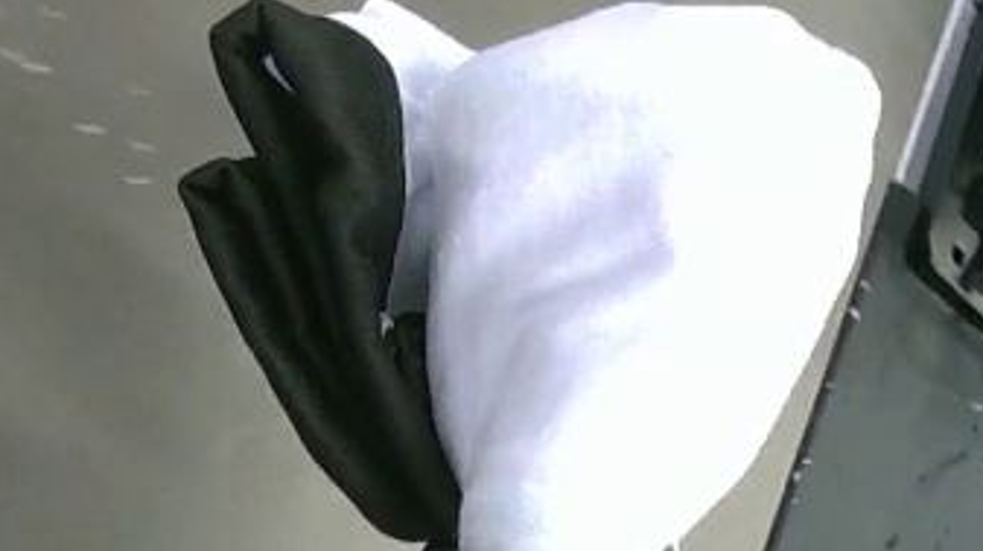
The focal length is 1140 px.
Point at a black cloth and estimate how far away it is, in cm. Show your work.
Position in the image: (296, 220)
Edges: (269, 2), (340, 484)
Apparent span = √((340 - 269)² + (484 - 2)²) = 487 px
Physical span ≈ 5.8 cm
Depth = focal length · physical span / apparent span = 1140 · 5.8 / 487 = 13.6 cm
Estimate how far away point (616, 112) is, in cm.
12.7
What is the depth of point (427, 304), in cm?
13.7
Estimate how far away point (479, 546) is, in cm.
12.0
